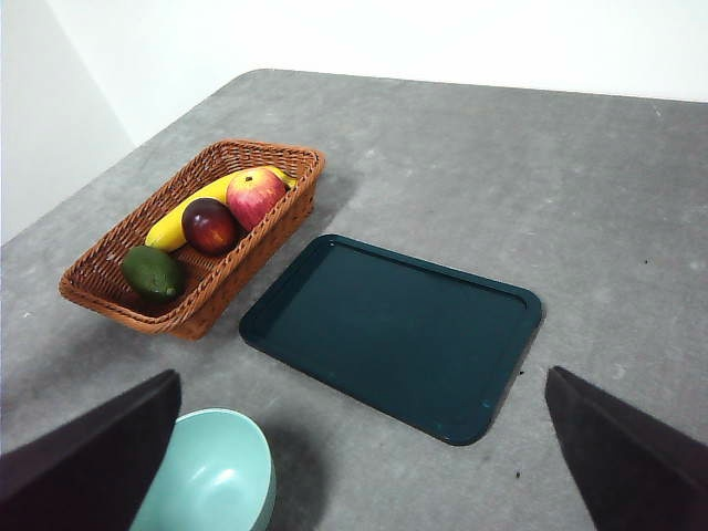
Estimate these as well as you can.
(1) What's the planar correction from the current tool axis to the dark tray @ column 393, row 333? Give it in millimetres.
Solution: right 28 millimetres; down 160 millimetres
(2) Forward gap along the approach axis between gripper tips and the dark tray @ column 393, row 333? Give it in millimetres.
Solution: 312 millimetres
